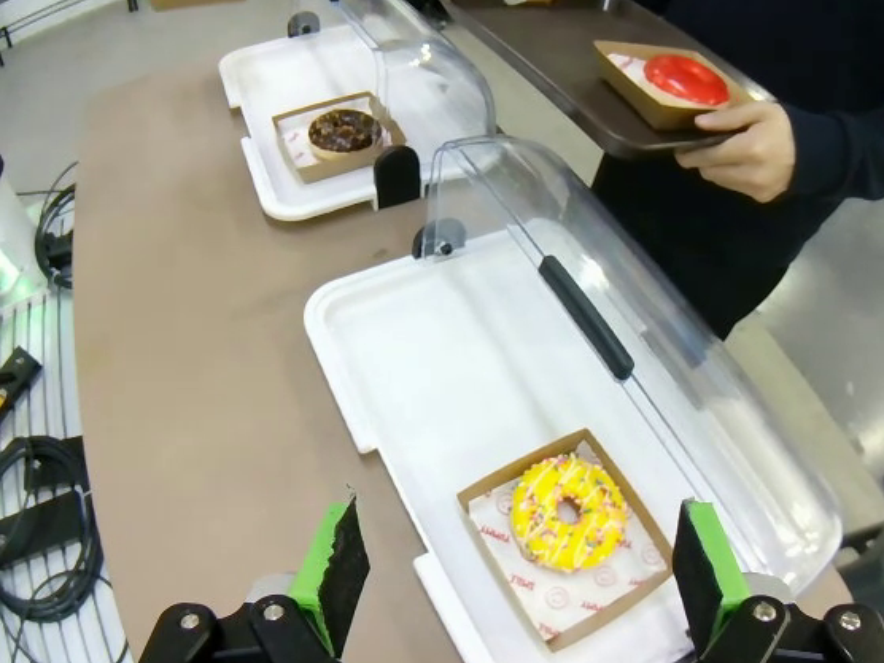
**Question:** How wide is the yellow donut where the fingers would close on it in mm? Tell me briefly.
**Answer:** Looks like 94 mm.

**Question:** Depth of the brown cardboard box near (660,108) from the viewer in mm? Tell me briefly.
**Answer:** Maybe 405 mm.

